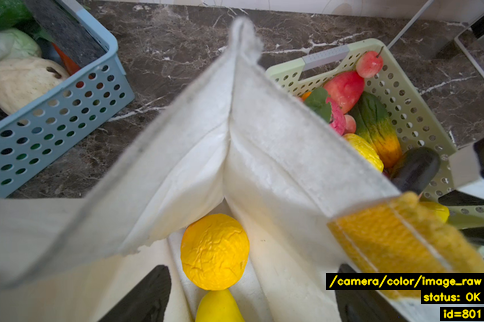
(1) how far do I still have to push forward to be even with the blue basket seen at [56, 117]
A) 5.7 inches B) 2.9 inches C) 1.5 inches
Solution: A
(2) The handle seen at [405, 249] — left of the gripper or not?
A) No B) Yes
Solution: A
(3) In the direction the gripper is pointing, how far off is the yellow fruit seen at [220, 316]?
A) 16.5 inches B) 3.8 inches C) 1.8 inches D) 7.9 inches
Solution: C
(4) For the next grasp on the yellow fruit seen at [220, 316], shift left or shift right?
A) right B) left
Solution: B
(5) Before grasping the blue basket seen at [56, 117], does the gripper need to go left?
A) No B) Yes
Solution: B
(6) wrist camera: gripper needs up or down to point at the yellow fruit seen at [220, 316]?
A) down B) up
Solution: A
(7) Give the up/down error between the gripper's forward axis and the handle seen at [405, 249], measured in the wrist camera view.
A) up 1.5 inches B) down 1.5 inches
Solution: A
